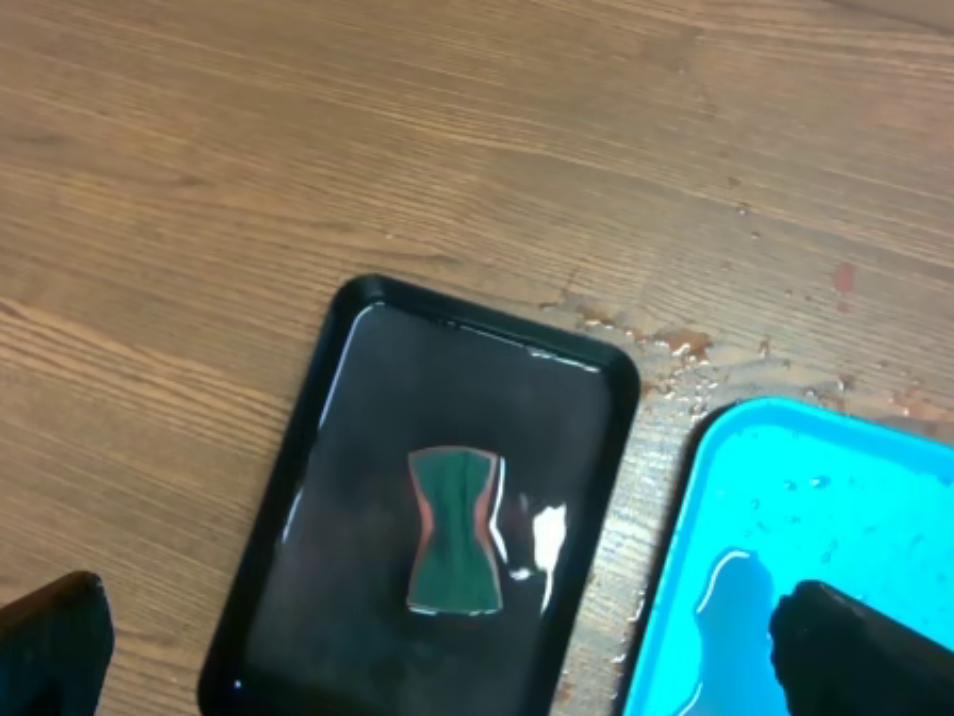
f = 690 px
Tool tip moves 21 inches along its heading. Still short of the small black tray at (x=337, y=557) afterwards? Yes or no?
No
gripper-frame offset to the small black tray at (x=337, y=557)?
Move 65 millimetres to the left, 216 millimetres down and 254 millimetres forward.
